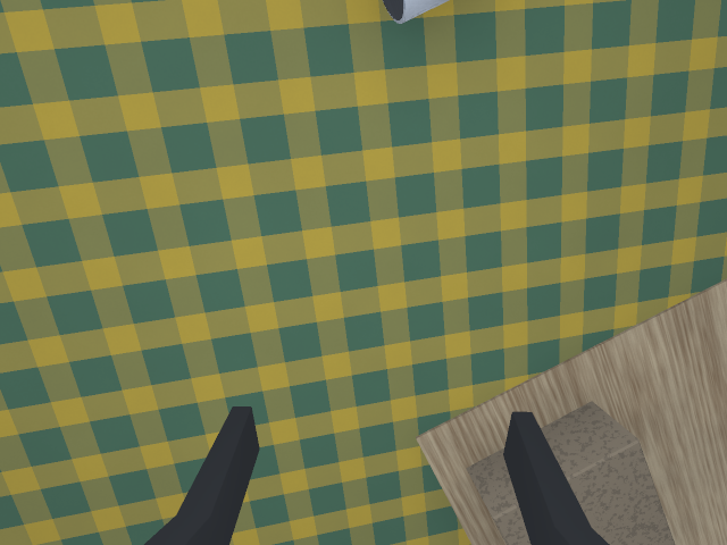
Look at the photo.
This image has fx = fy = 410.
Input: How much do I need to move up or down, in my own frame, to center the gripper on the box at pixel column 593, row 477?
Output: down by 82 mm
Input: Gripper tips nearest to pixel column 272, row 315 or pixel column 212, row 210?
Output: pixel column 272, row 315
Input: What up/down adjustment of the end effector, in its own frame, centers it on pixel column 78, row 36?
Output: up by 95 mm
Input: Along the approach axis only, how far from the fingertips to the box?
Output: 50 mm
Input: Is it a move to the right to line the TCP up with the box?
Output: yes
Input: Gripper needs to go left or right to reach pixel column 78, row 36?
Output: left
